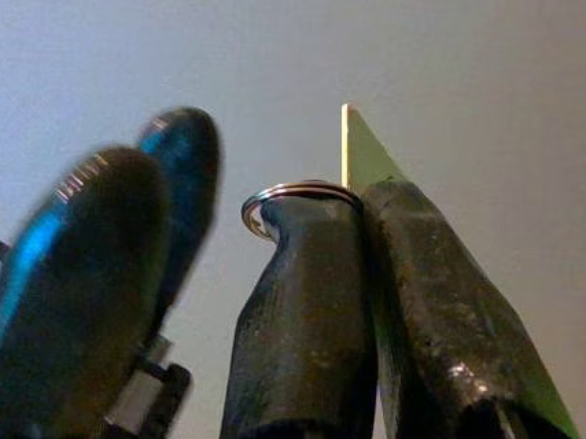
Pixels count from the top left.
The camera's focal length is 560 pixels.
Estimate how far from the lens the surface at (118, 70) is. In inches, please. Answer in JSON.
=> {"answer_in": 18.9}
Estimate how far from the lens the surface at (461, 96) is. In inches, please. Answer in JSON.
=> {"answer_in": 21.4}
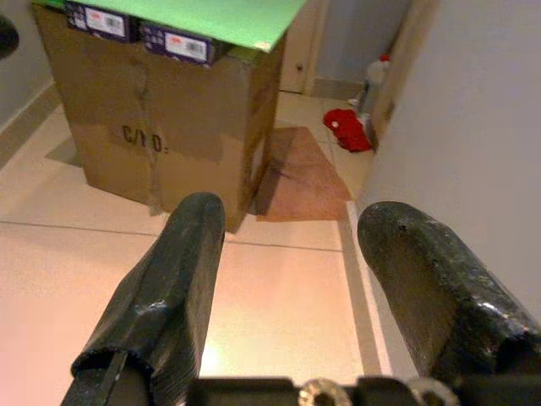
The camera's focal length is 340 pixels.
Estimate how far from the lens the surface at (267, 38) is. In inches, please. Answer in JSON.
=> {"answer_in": 23.6}
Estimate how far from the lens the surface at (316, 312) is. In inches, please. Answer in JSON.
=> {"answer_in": 33.2}
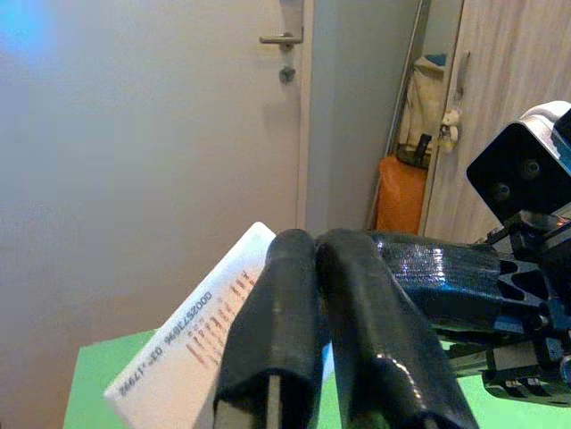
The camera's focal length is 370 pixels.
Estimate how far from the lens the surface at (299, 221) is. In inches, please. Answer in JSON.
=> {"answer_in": 44.2}
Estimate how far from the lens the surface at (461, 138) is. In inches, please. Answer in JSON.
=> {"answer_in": 35.5}
